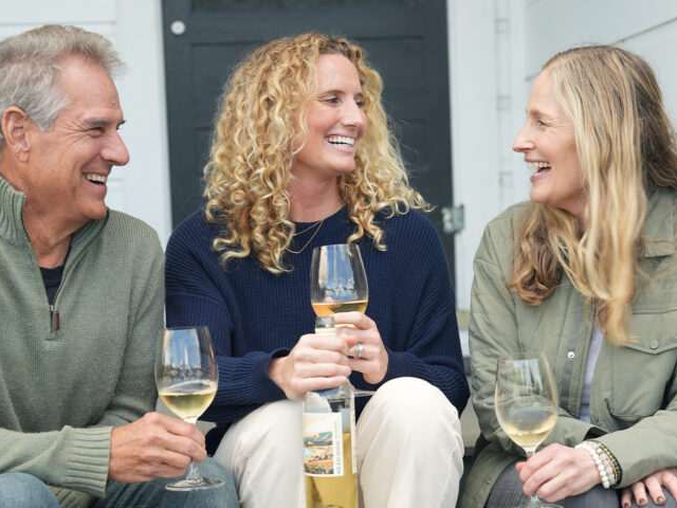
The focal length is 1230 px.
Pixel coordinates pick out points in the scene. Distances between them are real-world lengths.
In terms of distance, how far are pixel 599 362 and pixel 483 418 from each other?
0.95 ft

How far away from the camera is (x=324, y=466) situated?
2381 mm

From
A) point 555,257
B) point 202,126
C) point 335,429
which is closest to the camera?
point 335,429

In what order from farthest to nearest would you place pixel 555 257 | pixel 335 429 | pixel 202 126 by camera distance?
pixel 202 126, pixel 555 257, pixel 335 429

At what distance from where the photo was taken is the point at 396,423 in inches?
100

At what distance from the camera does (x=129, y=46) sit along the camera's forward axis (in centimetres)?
493

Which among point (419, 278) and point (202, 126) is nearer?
point (419, 278)

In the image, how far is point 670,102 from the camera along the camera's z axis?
3627 mm

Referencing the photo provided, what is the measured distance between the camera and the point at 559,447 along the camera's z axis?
2.48 meters

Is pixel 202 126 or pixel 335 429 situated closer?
pixel 335 429

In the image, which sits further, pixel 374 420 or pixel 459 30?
pixel 459 30

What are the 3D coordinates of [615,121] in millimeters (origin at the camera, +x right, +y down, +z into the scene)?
(623, -299, 2770)

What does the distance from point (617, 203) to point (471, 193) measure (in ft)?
7.88

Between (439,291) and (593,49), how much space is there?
684 mm

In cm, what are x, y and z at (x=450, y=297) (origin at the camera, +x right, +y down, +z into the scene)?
(28, 11, 303)

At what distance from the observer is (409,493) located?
8.29 feet

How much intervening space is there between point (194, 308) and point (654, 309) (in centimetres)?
106

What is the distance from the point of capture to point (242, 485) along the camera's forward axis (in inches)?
105

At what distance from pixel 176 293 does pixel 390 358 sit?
0.58 meters

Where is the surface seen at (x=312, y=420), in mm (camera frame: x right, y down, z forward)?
(-51, 326, 2398)

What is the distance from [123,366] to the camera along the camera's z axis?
2.73 m

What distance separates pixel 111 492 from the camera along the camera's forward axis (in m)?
2.57

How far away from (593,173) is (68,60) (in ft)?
3.89
